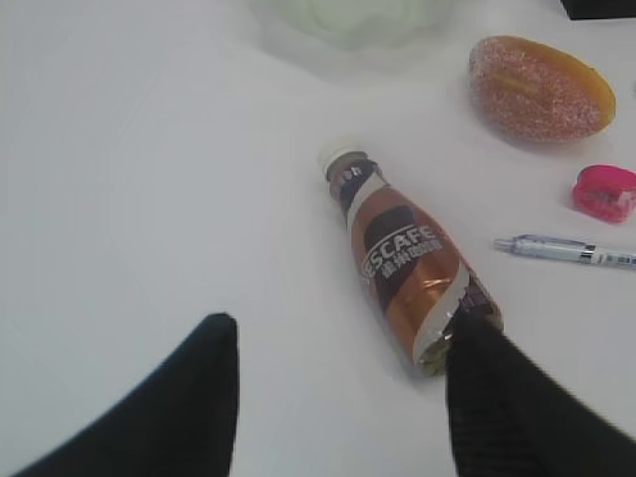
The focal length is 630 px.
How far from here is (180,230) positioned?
43.3 cm

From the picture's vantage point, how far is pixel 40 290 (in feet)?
1.341

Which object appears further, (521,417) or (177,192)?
(177,192)

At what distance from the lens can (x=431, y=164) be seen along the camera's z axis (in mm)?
462

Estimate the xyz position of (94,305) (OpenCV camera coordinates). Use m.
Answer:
(-0.139, 0.041, 0.403)

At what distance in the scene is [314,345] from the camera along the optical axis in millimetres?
385

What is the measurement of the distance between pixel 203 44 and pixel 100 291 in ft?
0.811

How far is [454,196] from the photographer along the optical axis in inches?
17.52

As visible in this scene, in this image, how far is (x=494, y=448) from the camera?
0.306ft

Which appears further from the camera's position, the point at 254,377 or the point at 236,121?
the point at 236,121

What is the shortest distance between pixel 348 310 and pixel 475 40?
0.950ft

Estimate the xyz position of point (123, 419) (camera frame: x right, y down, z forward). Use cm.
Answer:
(-2.5, 2.3, 8.4)

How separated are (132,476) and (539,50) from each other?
0.447 m

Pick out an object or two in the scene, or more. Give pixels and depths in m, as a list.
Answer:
- coffee [401,263]: 0.351 m

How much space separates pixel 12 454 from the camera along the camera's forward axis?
13.91 inches

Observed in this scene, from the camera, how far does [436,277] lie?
0.342 m

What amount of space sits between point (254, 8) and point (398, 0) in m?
0.138

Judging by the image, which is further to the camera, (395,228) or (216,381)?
(395,228)
